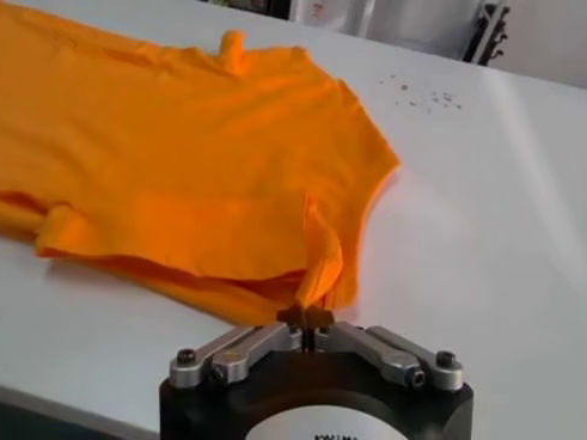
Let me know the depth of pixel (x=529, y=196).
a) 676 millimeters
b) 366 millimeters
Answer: b) 366 millimeters
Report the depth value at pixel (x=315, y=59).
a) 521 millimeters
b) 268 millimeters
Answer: a) 521 millimeters
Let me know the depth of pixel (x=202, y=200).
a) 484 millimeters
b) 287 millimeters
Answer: b) 287 millimeters
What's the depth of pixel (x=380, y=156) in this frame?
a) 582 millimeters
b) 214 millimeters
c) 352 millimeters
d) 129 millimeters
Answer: c) 352 millimeters
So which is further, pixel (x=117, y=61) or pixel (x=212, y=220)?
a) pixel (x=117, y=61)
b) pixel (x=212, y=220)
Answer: a) pixel (x=117, y=61)
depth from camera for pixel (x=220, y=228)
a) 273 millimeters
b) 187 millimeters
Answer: a) 273 millimeters
